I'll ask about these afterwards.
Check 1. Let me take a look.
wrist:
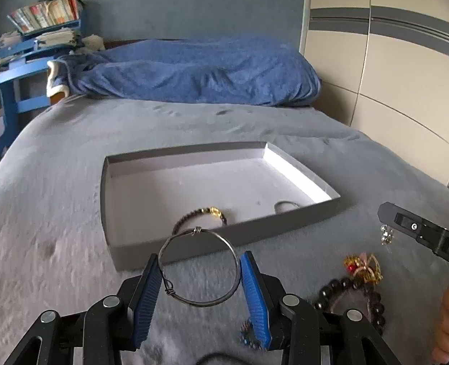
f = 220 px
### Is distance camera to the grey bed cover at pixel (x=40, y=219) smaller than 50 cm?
Yes

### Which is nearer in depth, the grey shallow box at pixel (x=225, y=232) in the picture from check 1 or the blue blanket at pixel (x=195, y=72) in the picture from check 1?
The grey shallow box

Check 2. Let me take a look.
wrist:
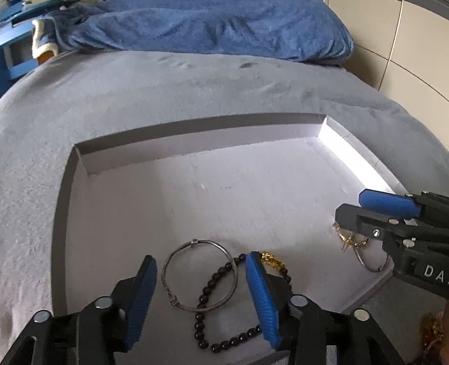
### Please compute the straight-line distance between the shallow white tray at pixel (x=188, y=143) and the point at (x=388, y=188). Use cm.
21.9 cm

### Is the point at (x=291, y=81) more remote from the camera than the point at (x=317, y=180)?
Yes

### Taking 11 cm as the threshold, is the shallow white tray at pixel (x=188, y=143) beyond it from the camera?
Yes

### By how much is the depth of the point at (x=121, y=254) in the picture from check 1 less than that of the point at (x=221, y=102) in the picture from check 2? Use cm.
17.2 cm

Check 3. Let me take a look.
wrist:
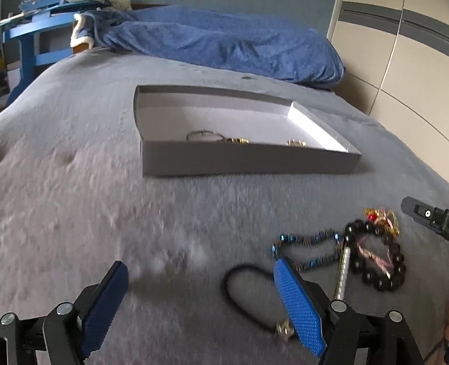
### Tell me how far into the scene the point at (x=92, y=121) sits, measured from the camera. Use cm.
25.5 cm

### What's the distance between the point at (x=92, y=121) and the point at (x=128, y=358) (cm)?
28.2 cm

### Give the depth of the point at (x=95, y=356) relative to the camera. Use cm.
6.8 cm

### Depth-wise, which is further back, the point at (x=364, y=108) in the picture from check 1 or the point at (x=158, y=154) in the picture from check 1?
The point at (x=364, y=108) in the picture from check 1

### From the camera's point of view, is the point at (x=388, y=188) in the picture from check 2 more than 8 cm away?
Yes

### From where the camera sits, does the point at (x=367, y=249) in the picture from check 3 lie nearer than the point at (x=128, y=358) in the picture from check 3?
No

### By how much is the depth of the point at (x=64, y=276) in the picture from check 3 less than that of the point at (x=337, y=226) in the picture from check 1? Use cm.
18.0 cm

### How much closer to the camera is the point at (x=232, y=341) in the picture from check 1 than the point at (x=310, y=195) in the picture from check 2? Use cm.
6.0 cm

